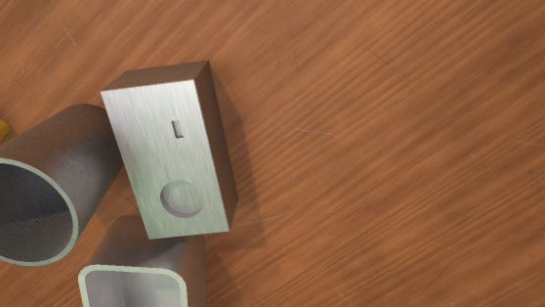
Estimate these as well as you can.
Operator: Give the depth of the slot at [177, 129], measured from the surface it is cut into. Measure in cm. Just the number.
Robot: 0.4
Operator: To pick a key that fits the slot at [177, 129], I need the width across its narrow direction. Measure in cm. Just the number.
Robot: 0.5
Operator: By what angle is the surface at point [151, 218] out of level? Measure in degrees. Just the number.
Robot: 0
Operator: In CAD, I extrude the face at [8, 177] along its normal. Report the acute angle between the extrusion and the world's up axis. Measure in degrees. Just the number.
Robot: 87
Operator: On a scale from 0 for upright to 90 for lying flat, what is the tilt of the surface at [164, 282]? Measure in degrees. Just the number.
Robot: 90
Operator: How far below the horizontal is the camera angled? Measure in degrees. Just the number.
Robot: 66
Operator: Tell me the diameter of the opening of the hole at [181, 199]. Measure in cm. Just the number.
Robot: 2.8
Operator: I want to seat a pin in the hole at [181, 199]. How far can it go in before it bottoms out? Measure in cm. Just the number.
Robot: 0.6
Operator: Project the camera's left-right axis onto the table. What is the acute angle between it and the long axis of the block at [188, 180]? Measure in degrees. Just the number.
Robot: 81
